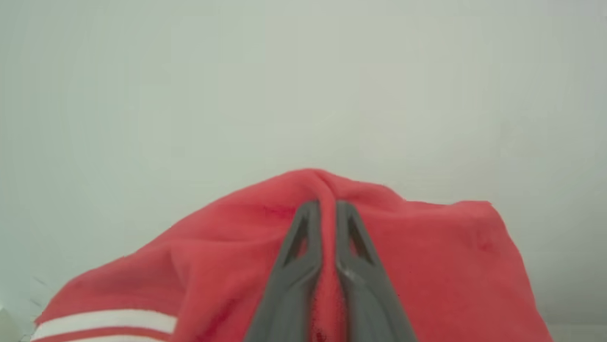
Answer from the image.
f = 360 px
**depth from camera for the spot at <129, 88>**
Approx. 42.5 centimeters

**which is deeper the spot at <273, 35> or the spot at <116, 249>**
The spot at <116, 249>

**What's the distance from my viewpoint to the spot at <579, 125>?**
Approx. 34.9 centimeters

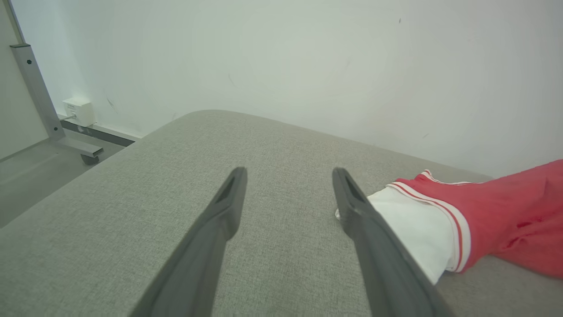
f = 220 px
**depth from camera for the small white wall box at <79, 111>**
Approx. 75.3 centimeters

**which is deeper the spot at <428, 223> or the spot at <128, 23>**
The spot at <128, 23>

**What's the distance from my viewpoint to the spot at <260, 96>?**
Approx. 63.0 centimeters

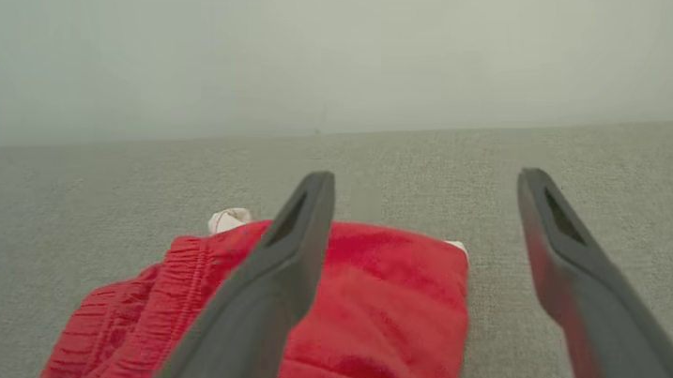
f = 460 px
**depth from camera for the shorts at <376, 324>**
Approx. 18.8 centimeters

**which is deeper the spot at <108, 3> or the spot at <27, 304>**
The spot at <108, 3>

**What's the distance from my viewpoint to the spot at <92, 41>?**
Approx. 62.7 centimeters

